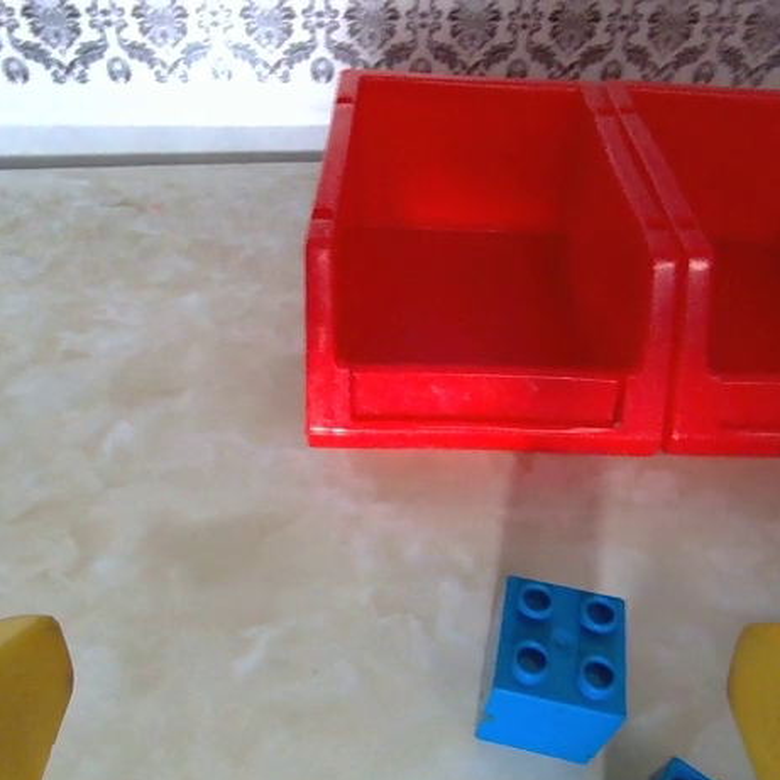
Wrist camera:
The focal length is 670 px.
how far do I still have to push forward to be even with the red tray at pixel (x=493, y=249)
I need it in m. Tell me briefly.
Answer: 0.280 metres or so.
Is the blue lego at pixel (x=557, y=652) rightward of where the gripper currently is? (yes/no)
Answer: Yes.
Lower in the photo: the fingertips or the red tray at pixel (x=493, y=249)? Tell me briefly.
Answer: The fingertips are lower in the photo.
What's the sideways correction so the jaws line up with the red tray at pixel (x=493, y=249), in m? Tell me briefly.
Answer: 0.049 metres right.
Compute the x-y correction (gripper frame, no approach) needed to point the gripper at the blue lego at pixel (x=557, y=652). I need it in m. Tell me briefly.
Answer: It's 0.039 metres right and 0.053 metres down.
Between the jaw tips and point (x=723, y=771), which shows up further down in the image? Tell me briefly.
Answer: Point (x=723, y=771) is further down in the image.
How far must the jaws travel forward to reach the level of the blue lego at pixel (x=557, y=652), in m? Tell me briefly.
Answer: 0.052 metres.
